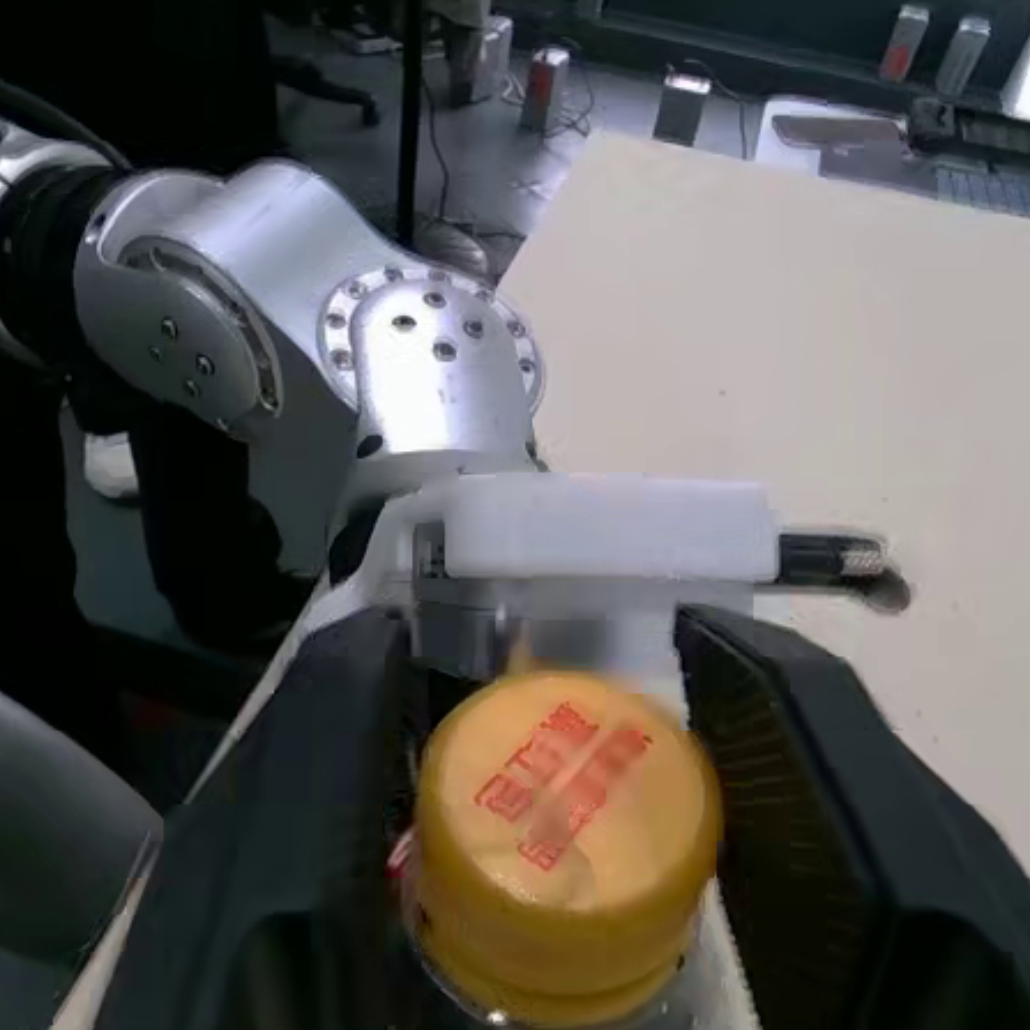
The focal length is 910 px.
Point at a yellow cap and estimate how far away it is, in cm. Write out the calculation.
Position in the image: (567, 800)
Endpoints: (562, 1027), (573, 674)
Span in pixels = √((573 − 562)² + (1027 − 674)²) = 353 px
True span ≈ 3.1 cm
Depth = focal length × true span ÷ span in pixels = 910 × 3.1 ÷ 353 = 8.0 cm
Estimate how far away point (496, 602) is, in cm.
10.6
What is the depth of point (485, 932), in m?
0.075
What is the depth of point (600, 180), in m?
0.553
